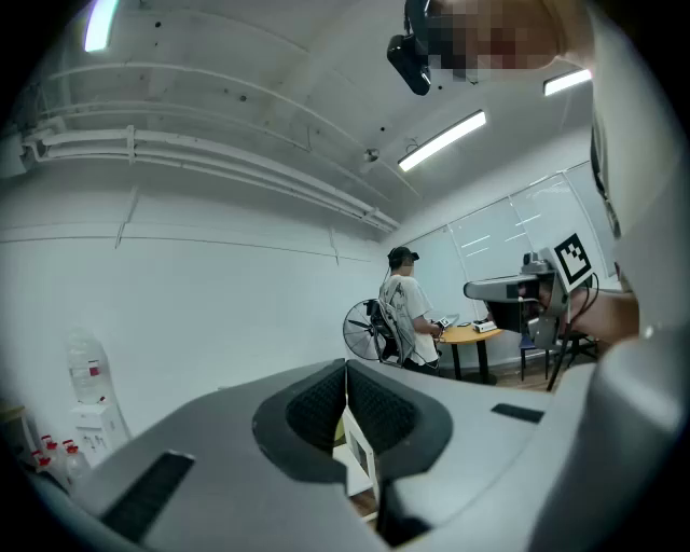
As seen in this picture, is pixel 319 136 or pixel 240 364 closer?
pixel 240 364

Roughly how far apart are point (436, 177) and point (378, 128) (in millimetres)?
1414

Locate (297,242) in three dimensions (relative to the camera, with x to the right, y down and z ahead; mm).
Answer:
(-611, -459, 2059)

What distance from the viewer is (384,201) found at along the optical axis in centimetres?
342.0

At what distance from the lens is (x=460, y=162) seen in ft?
7.32

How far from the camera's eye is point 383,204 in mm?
3447

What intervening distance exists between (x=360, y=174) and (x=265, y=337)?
10.217 feet

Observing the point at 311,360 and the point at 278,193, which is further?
the point at 278,193

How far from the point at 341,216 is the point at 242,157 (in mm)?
1971

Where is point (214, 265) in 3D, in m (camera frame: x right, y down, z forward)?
(-1.228, -0.108, 1.304)

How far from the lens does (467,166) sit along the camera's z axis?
2154mm

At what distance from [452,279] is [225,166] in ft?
11.11

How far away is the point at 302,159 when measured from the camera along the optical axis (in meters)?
2.31

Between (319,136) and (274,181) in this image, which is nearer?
(274,181)

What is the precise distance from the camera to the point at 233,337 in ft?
4.10

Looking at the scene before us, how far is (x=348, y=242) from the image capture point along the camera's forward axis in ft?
9.19

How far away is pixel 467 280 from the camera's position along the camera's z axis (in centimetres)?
224.3
